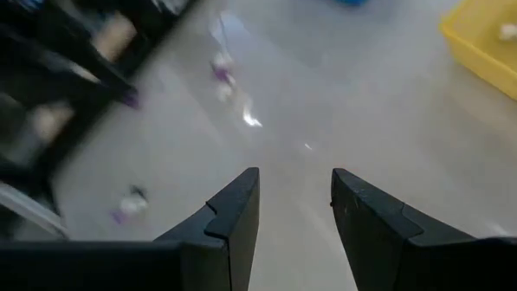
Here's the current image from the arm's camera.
gripper translation to the yellow basket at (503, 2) ... Right: 7.5 in, up: 3.1 in and forward: 7.0 in
